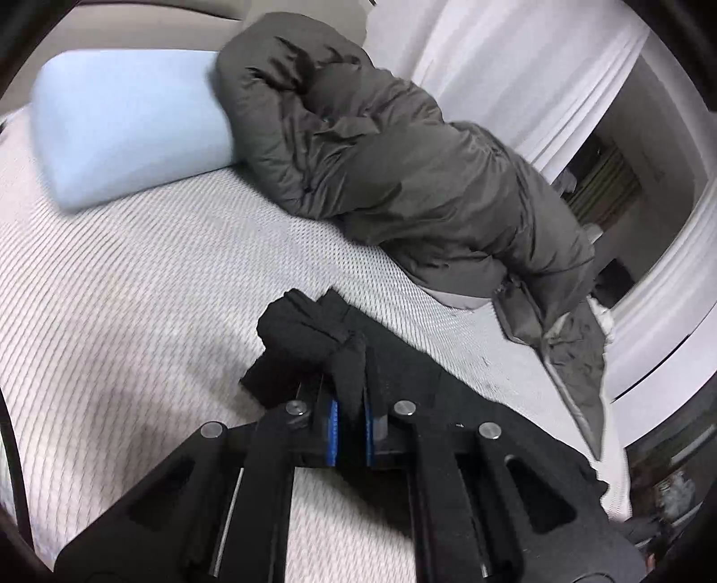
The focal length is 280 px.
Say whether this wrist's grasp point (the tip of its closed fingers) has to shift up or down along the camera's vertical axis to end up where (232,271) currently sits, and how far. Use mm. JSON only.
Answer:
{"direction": "up", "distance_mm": 52}

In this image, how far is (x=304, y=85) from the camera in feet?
1.325

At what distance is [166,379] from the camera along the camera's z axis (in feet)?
0.567

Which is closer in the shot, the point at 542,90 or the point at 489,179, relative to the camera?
the point at 489,179

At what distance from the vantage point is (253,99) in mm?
355

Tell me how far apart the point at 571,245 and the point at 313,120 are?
729mm

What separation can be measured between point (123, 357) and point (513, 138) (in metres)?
1.951

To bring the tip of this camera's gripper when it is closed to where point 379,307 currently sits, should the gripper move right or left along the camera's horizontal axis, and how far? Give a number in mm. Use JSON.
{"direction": "right", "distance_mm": 42}

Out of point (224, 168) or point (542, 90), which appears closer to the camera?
point (224, 168)

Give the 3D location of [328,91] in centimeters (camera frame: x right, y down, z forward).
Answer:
(-4.2, -37.2, 42.8)

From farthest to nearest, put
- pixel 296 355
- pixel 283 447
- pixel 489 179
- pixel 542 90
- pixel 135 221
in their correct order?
pixel 542 90 → pixel 489 179 → pixel 135 221 → pixel 296 355 → pixel 283 447

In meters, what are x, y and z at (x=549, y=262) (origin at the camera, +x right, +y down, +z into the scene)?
(0.545, -0.067, 0.608)

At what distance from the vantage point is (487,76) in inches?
46.28

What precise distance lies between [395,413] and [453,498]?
3.5 cm

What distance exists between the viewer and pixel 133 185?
0.262 m

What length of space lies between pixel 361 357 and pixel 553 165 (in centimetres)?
182.5

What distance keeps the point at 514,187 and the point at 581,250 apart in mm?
343

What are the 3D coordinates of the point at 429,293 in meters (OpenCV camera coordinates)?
(0.147, 0.013, 0.498)

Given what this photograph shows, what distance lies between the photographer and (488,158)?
0.443m

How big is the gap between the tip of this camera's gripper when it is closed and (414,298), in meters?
0.344

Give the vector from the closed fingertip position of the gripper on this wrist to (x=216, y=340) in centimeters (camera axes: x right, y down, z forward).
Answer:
(-12.1, 1.4, 9.4)

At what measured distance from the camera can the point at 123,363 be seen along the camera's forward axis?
0.154m

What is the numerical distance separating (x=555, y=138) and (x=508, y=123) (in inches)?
12.83

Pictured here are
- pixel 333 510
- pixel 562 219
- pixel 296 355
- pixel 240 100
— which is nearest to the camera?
pixel 296 355

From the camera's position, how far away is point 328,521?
16.1 centimetres

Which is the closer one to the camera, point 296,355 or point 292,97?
point 296,355

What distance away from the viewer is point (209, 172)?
385mm
